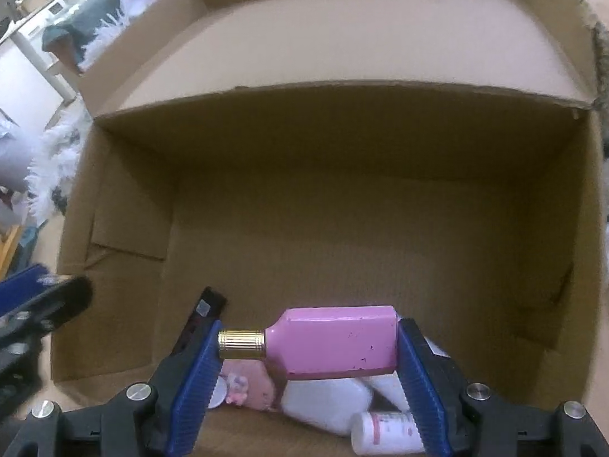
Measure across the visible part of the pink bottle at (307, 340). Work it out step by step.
Real size ~ 2.3 cm
Opposite edges: (307, 307), (309, 378)
Size in pixels = sqrt((309 - 307)**2 + (378 - 307)**2) = 71 px
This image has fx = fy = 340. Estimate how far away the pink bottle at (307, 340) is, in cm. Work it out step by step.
Depth = focal length * real size / size in pixels = 340 * 2.3 / 71 = 11.0 cm
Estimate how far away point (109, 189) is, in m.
0.21
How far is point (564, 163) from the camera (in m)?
0.13
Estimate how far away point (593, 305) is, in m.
0.09
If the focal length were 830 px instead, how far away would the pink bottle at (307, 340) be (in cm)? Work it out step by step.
Depth = focal length * real size / size in pixels = 830 * 2.3 / 71 = 26.9 cm
